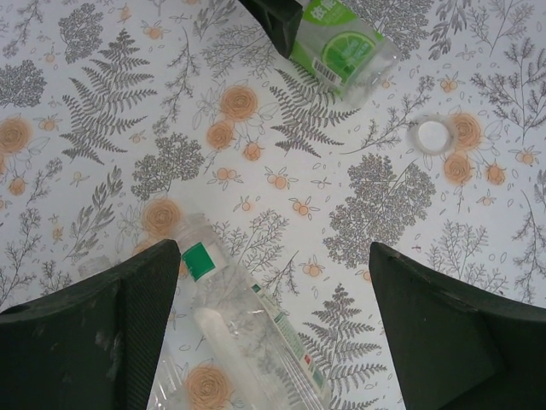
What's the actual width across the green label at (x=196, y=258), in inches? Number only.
0.9
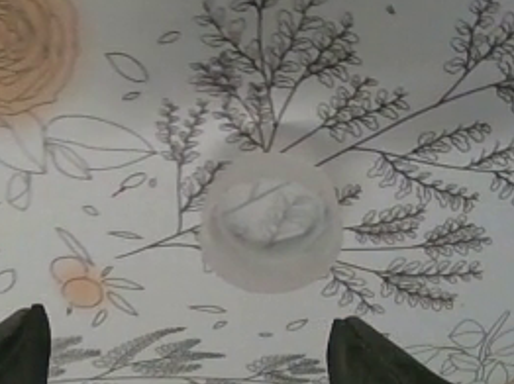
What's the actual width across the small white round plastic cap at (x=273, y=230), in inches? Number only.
1.3
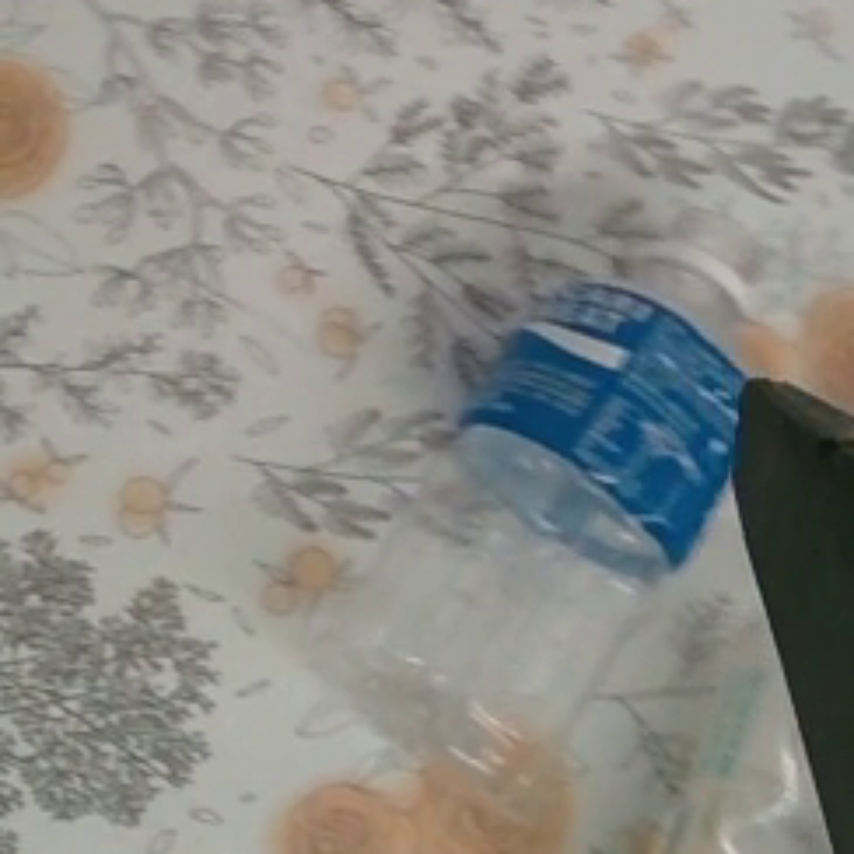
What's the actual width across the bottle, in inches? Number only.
2.4
